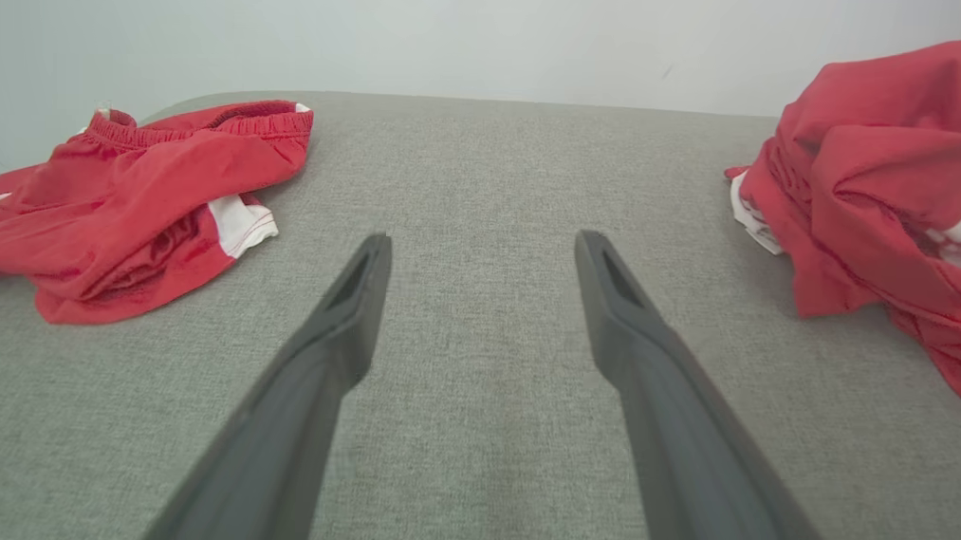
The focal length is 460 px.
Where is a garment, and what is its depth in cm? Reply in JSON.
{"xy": [888, 186], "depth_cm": 18.9}
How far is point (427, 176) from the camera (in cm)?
32.8
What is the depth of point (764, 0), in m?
0.586
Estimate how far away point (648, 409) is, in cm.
6.9
